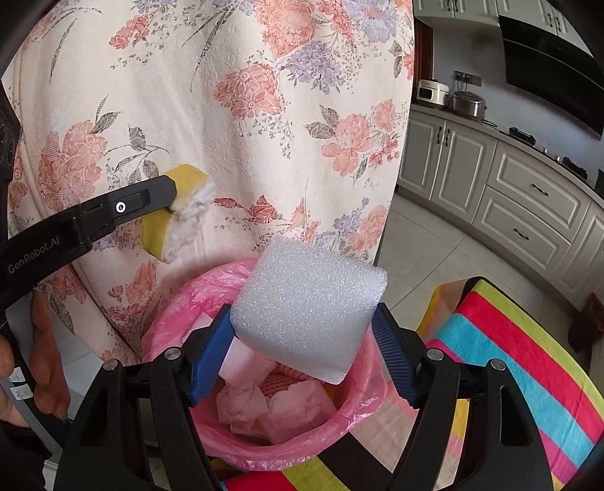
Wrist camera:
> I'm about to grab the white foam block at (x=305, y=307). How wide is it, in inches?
roughly 2.5 inches
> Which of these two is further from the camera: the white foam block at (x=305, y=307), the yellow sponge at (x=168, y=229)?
the yellow sponge
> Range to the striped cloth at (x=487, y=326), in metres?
roughly 0.266 metres
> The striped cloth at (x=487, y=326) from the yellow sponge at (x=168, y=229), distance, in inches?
roughly 16.6 inches
